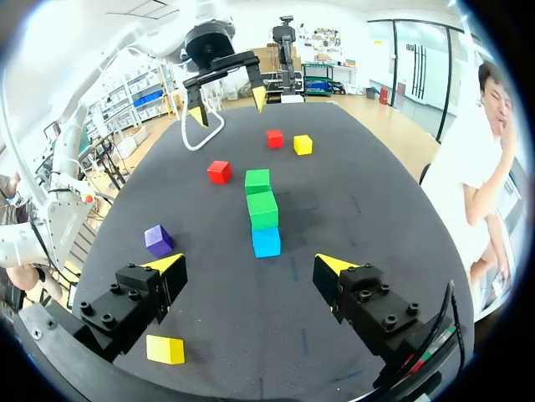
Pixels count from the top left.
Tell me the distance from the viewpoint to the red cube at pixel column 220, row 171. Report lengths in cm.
29.4
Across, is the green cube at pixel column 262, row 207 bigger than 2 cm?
yes
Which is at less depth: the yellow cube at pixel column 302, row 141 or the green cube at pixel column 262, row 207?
green cube
